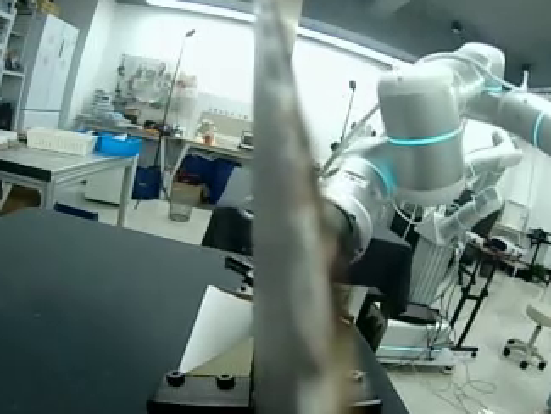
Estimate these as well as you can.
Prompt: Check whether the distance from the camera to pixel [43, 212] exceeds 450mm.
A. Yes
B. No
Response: A. Yes

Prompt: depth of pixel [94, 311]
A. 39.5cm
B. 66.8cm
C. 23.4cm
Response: A. 39.5cm

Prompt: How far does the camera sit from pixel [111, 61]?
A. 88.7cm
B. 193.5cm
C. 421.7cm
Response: C. 421.7cm

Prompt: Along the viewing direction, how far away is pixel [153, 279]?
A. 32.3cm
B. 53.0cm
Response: B. 53.0cm

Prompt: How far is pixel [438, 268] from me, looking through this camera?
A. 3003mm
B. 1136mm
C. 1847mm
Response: C. 1847mm

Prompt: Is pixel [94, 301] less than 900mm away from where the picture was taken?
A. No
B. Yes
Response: B. Yes

